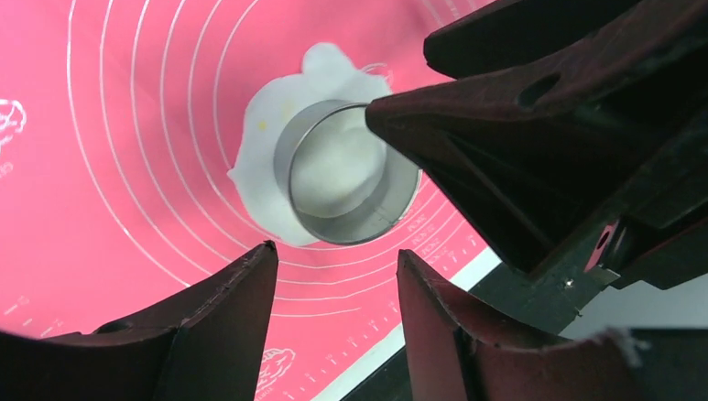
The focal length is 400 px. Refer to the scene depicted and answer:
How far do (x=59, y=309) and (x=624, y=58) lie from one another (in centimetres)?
24.3

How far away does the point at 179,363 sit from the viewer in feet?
0.22

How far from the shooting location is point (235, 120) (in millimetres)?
198

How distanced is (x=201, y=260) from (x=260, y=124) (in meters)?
0.08

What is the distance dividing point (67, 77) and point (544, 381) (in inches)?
7.85

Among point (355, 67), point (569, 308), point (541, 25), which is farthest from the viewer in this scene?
point (569, 308)

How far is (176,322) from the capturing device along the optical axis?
7.7cm

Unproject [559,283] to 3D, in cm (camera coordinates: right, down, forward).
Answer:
(18.6, 7.5, 35.8)

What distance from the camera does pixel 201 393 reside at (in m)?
0.08

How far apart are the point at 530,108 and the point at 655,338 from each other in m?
0.06

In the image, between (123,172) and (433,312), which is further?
(123,172)

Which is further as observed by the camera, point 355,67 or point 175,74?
point 355,67

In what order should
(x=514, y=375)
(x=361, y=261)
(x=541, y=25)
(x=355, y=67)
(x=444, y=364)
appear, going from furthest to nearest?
1. (x=361, y=261)
2. (x=355, y=67)
3. (x=541, y=25)
4. (x=444, y=364)
5. (x=514, y=375)

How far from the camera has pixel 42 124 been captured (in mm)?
166

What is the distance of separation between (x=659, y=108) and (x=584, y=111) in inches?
0.44

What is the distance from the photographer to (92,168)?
0.18m

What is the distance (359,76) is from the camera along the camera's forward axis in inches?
8.45

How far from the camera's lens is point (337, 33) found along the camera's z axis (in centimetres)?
20.5

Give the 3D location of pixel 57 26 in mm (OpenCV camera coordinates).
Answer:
(-119, -70, 158)

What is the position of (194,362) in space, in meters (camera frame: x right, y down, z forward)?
(-0.030, 0.031, 0.073)

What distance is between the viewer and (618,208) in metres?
0.08

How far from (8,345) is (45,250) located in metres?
0.18

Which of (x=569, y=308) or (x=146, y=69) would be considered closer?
(x=146, y=69)
